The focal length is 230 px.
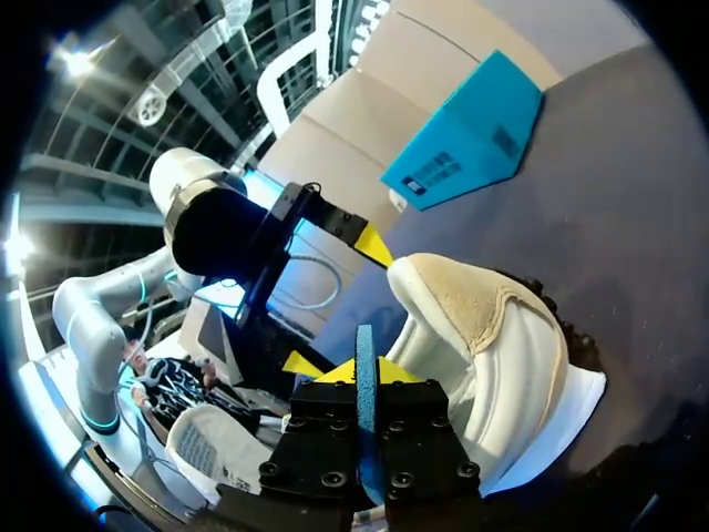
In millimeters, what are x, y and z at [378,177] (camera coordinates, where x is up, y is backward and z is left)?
(821, -1910, -70)

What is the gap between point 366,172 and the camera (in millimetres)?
1888

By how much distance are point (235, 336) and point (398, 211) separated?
5.669 ft

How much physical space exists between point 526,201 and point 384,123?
2.049 m

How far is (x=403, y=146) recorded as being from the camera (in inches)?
74.20

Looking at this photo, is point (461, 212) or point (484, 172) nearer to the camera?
point (484, 172)

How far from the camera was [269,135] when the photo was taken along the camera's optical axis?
5.018 meters

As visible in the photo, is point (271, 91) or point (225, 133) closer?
point (271, 91)

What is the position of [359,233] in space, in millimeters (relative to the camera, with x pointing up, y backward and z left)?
(26, -153, 7)

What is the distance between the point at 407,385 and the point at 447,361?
0.037m

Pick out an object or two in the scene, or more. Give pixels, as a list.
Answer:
- blue-edged insole [365,367]

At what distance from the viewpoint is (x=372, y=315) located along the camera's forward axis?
46.3 cm

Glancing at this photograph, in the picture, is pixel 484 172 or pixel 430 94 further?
pixel 430 94

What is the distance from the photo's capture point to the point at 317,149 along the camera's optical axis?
70.45 inches

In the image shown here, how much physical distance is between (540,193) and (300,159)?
78.03 inches

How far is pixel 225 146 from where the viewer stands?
4.499 meters

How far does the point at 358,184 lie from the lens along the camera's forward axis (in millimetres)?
1899

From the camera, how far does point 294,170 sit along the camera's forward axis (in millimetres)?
1795
